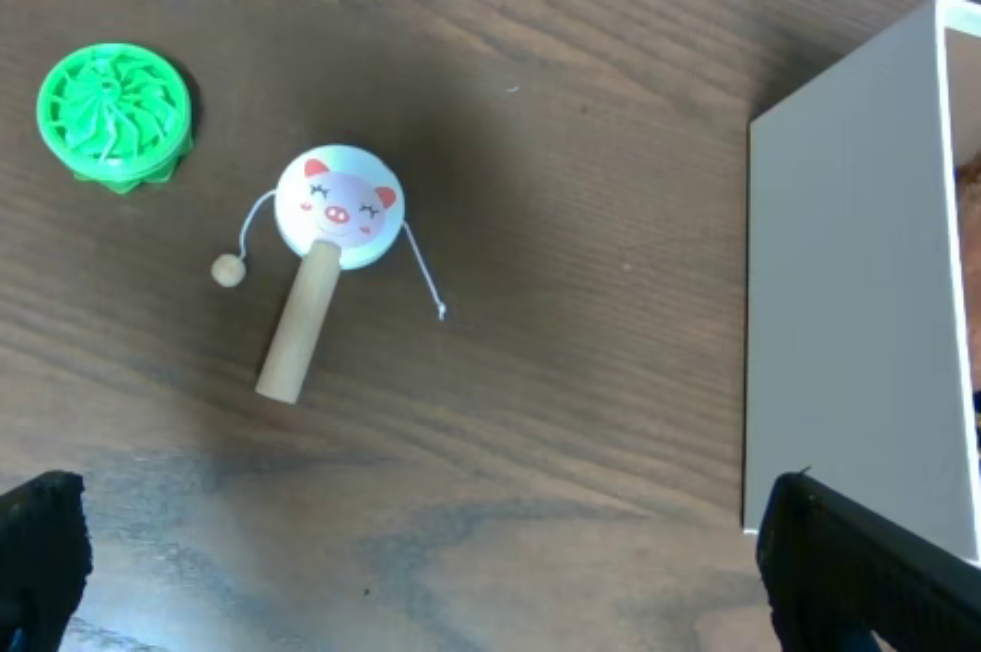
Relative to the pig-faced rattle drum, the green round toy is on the left in the image.
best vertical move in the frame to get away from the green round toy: down
